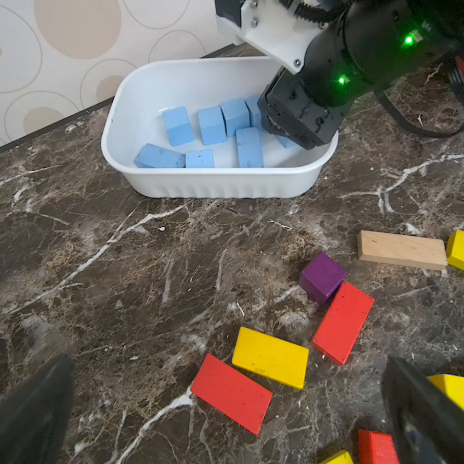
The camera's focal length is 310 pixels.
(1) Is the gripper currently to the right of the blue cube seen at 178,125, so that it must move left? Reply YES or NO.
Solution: YES
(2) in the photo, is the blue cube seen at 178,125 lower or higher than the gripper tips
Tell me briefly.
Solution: In the photo, the blue cube seen at 178,125 appears higher than the gripper tips.
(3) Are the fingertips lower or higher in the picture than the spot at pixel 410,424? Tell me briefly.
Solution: The fingertips are higher in the picture.
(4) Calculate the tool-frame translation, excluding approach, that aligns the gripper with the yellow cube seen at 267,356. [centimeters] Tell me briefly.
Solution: Shift 3.2 cm to the right and 13.8 cm down.
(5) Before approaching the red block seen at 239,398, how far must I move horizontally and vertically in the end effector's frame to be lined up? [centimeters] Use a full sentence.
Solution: Move the gripper 0.8 cm to the right and 15.4 cm down.
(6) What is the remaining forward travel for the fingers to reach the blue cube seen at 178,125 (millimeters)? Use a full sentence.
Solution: Counting only the direction the gripper points, the blue cube seen at 178,125 is ahead of the jaw tips by 307 mm.
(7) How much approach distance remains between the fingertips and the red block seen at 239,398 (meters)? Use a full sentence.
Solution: Ignoring sideways offset, the red block seen at 239,398 is ahead of the fingertips along the gripper's pointing direction by 0.087 m.
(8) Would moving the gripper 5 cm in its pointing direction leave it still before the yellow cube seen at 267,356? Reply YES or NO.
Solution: YES
